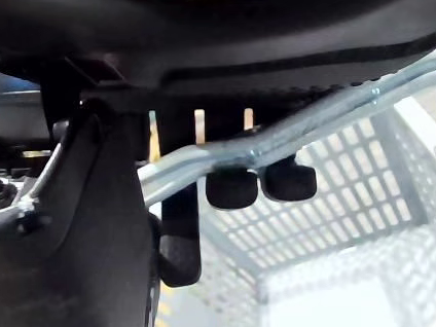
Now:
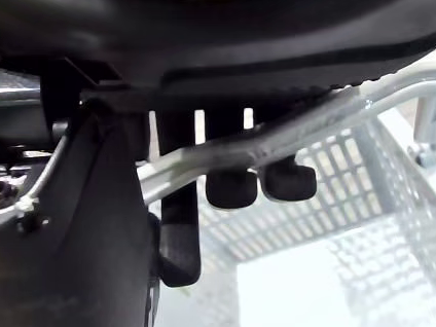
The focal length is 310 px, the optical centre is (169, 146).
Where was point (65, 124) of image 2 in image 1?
on the gripper
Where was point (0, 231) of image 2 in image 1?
on the gripper
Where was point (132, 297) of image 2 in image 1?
on the gripper
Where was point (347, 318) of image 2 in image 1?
out of view
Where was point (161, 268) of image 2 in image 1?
on the gripper
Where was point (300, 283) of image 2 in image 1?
out of view
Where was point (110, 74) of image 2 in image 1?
on the gripper
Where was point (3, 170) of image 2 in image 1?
on the gripper
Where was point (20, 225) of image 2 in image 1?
on the gripper
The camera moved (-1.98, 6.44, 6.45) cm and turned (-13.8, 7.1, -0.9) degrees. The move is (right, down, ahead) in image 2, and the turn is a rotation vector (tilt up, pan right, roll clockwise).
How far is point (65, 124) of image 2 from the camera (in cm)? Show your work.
Match in image 1: it moves with the camera, so can't triangulate
Depth: about 5.8 cm
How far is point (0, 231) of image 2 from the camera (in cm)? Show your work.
Match in image 1: it moves with the camera, so can't triangulate
Depth: about 4.3 cm
